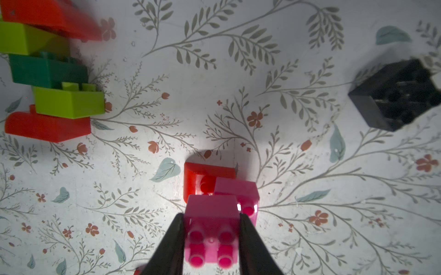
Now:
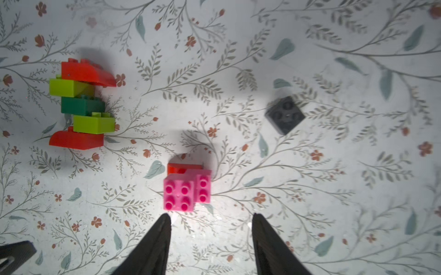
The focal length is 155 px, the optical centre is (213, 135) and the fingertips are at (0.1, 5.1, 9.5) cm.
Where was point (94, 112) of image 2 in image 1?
[66, 82]
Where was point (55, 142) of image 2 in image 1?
[12, 128]
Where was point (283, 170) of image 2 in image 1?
[364, 183]
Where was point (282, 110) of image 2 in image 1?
[400, 86]
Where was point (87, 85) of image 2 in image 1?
[54, 36]
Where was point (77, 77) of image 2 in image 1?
[28, 18]
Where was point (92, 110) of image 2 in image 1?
[63, 78]
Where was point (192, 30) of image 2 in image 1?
out of view
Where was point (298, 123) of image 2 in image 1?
[426, 111]
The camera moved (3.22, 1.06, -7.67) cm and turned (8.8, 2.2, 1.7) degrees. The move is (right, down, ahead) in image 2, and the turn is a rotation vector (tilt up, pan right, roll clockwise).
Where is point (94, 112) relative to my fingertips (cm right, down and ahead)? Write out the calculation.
Same point in image 1: (66, 82)
Lens distortion: small
With the camera's turn undone = (66, 82) rotated by (-8.8, -2.2, -1.7) degrees = (59, 110)
Shift in x = 59 - 94 = -35 px
Pixels from centre = 59 - 213 = -154 px
Depth = (focal length * move right - pixels from centre * move ahead) / shift = (155 * 3.22 - (-154) * (-7.67)) / (-35) = (499.1 - 1181.18) / (-35) = -682.08 / (-35) = 19.5 cm
Right of the camera ≈ -15.1 cm
Down from the camera ≈ -2.7 cm
From the fingertips = (right, down, depth) - fingertips = (-15.1, -2.7, 19.5) - (0.1, 5.1, 9.5) = (-15.2, -7.8, 10.0) cm
Between the fingers? no
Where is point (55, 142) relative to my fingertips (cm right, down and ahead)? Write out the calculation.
Same point in image 1: (12, 128)
Lens distortion: small
With the camera's turn undone = (12, 128) rotated by (-8.8, -2.2, -1.7) degrees = (-6, 159)
Shift in x = -6 - 55 = -61 px
Pixels from centre = -6 - 213 = -219 px
Depth = (focal length * move right - pixels from centre * move ahead) / shift = (155 * 3.22 - (-219) * (-7.67)) / (-61) = (499.1 - 1679.73) / (-61) = -1180.63 / (-61) = 19.4 cm
Right of the camera = (x - centre x) * depth / focal length = (55 - 213) * 19.4 / 155 = -19.8 cm
Down from the camera = (y - centre y) * depth / focal length = (142 - 135) * 19.4 / 155 = 0.9 cm
From the fingertips = (right, down, depth) - fingertips = (-19.8, 0.9, 19.4) - (0.1, 5.1, 9.5) = (-19.9, -4.2, 9.9) cm
Between the fingers? no
